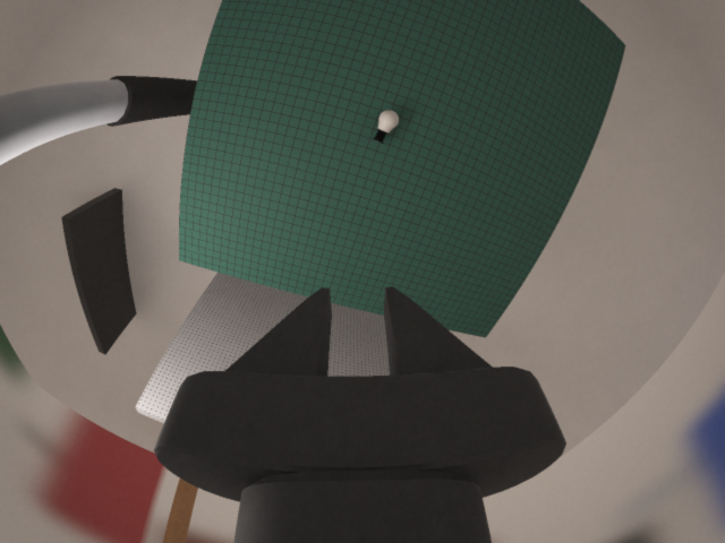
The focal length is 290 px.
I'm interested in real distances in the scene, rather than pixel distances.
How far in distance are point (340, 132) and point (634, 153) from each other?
1.692 m

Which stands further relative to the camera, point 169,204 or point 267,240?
point 169,204

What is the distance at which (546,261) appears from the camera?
4.305ft

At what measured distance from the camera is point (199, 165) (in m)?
0.385

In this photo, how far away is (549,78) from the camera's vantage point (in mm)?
317

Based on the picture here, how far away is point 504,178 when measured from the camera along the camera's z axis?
410mm

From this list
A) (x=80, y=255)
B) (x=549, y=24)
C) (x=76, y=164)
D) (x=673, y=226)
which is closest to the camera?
(x=549, y=24)

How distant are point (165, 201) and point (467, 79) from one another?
1307mm

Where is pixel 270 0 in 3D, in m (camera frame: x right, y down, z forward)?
(-0.130, -0.381, 0.261)

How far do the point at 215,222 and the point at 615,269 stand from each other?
6.896ft

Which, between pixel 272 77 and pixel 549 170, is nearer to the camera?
pixel 272 77

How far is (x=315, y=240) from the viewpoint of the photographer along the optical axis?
0.462m

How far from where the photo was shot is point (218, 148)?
37.4 centimetres

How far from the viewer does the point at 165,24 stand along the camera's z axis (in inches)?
26.35

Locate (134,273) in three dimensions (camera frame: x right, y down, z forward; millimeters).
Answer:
(-1302, 10, 1281)

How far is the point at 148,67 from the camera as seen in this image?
760mm

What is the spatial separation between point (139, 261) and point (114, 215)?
31.2cm
